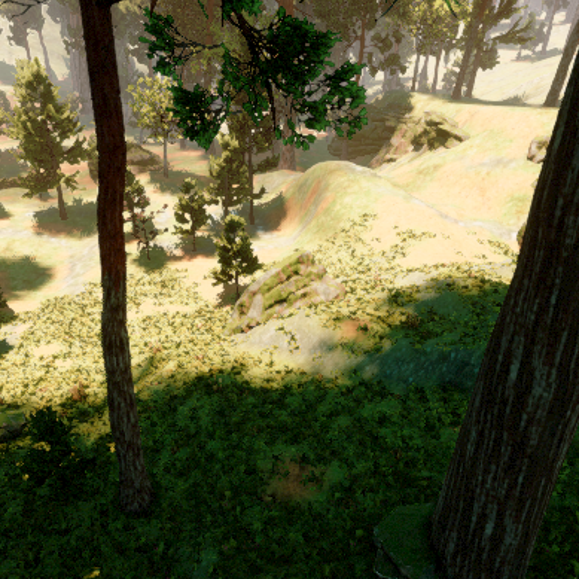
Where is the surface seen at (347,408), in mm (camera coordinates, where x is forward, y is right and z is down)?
(17283, 2082, 4429)

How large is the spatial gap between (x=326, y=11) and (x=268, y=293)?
44.4 meters

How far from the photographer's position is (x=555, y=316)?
7181 mm

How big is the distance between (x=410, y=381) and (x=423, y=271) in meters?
12.9

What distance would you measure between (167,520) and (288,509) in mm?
3591

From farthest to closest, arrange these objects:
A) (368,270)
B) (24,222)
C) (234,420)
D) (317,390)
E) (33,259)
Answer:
(24,222) > (33,259) > (368,270) > (317,390) > (234,420)

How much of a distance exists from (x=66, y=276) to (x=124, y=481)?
29694 mm

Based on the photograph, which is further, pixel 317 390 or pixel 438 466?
pixel 317 390

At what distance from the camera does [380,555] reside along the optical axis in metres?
10.3

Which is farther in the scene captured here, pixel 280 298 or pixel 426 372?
pixel 280 298

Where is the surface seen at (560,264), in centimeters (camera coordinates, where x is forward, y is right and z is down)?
(694, 370, -30)

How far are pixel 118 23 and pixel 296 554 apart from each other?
3374 inches

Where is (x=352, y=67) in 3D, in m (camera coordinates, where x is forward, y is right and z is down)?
(9.23, 1.08, -3.95)

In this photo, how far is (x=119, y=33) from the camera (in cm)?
7776

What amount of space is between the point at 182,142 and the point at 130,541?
67.0m

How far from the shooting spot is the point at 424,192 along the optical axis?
43.7 meters

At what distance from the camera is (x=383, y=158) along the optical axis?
57780 millimetres

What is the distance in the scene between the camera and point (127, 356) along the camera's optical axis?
1158cm

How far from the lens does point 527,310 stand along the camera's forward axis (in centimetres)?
743

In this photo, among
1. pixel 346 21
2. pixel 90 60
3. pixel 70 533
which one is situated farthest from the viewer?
pixel 346 21

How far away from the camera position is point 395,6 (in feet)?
177

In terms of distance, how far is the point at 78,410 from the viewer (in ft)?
63.1

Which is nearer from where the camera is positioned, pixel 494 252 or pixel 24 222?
pixel 494 252
